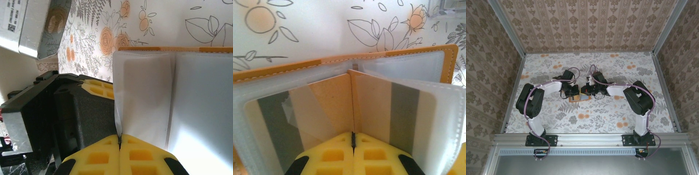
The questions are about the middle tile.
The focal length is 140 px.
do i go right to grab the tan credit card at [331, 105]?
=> No
